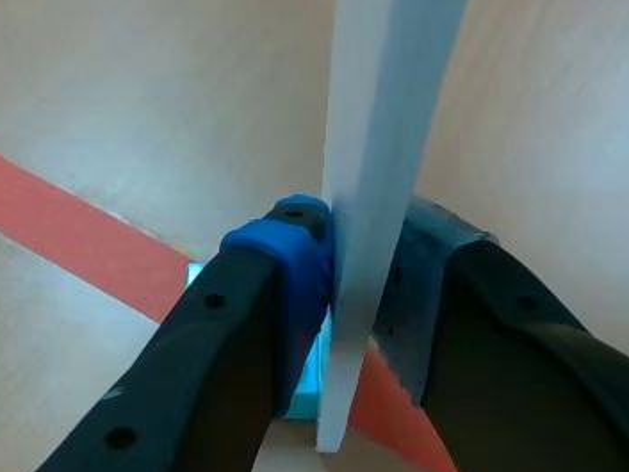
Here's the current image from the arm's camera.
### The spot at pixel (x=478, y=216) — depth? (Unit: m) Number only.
0.191

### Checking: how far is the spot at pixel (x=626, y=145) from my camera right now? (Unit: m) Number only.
0.205

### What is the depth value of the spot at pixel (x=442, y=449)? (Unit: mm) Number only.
163

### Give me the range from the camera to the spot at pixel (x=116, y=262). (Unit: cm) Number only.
17.9

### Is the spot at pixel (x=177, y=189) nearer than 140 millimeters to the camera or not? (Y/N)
N

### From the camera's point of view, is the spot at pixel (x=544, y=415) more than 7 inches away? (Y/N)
N

